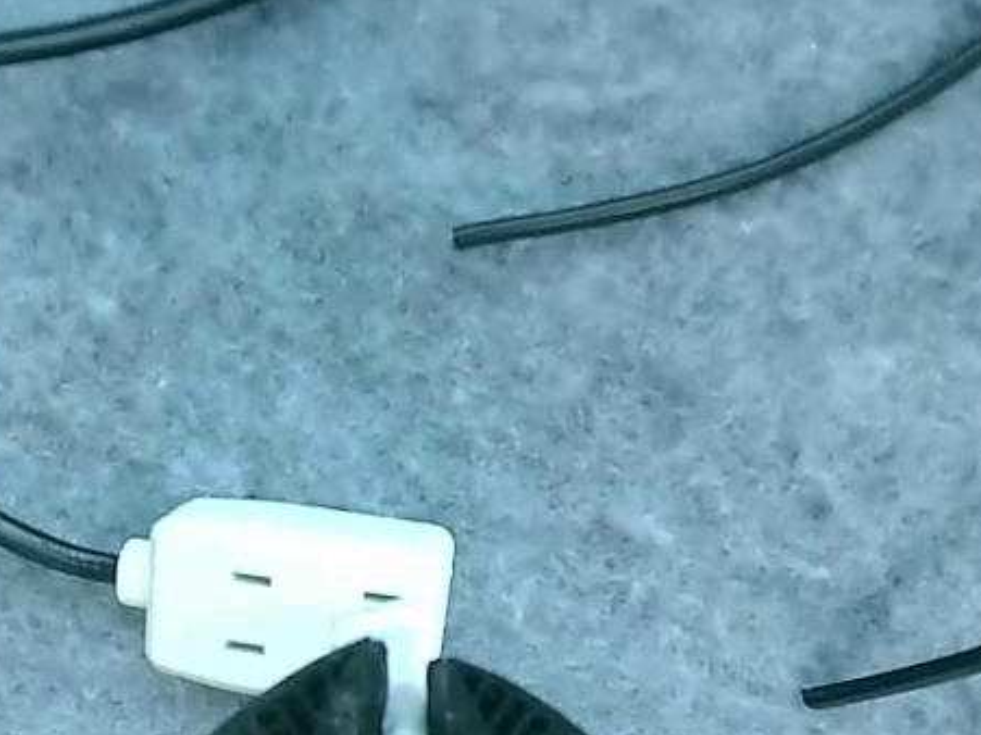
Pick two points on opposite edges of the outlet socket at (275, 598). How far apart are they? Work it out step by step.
Real size ~ 5.6 cm
Opposite edges: (115, 582), (444, 615)
Size in the image = sqrt((444 - 115)**2 + (615 - 582)**2) = 331 px
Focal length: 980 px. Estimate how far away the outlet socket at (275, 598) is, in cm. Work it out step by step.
Depth = focal length * real size / size in the image = 980 * 5.6 / 331 = 16.6 cm
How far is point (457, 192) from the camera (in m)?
0.157
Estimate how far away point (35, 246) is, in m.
0.166
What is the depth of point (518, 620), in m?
0.172
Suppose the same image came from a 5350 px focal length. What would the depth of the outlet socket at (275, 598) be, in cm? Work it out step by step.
Depth = focal length * real size / size in the image = 5350 * 5.6 / 331 = 90.5 cm
